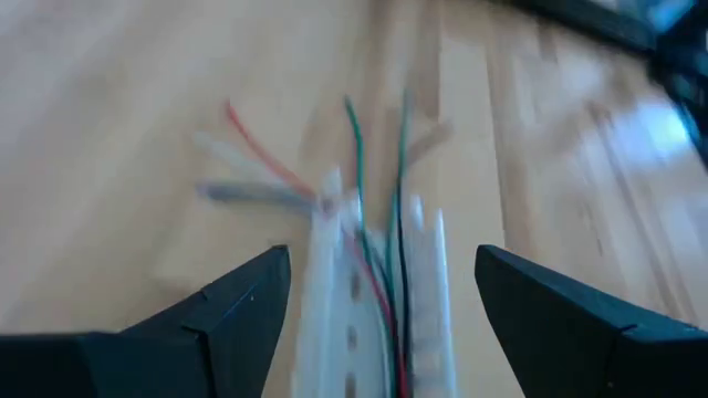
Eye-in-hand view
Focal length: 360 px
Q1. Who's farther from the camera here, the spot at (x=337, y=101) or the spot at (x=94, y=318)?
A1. The spot at (x=337, y=101).

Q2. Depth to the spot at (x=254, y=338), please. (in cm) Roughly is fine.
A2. 8 cm.

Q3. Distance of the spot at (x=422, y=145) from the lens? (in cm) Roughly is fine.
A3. 24 cm.

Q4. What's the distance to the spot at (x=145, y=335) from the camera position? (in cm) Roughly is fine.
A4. 6 cm.

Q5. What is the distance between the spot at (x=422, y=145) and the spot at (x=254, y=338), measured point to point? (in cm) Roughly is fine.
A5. 19 cm.

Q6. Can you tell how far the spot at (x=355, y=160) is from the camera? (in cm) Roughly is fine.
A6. 22 cm.

